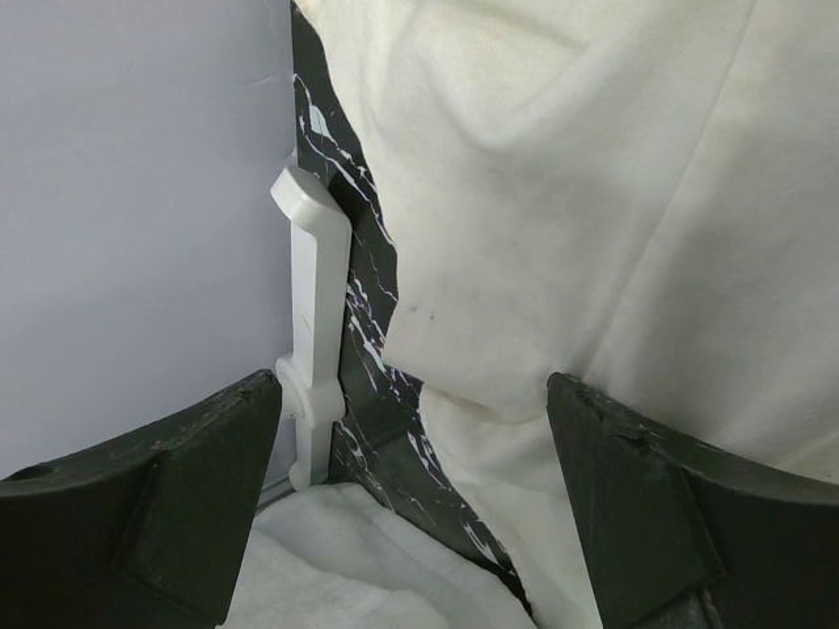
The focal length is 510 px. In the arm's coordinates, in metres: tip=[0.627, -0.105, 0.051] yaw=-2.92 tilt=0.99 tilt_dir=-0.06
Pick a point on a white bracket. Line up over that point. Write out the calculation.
White bracket: at (321, 229)
Going straight down, the gripper lands at: (501, 346)
Offset right in the image ≈ -0.107 m
Offset up in the image ≈ 0.000 m
Image right, in the arm's axes = (cos(yaw), sin(yaw)) = (cos(-2.92), sin(-2.92)) = (-0.976, -0.220)
Image up, in the arm's axes = (-sin(yaw), cos(yaw)) = (0.220, -0.976)
Move = offset right × image right + offset up × image up = -0.107 × (-0.976, -0.220) + 0.000 × (0.220, -0.976) = (0.104, 0.024) m
Goal = tip + move = (0.627, -0.105) + (0.104, 0.024) = (0.731, -0.081) m
Distance to move = √(0.104² + 0.024²) = 0.107 m
Lined up already (within 0.02 m)? 0.107 ≥ 0.02, so no
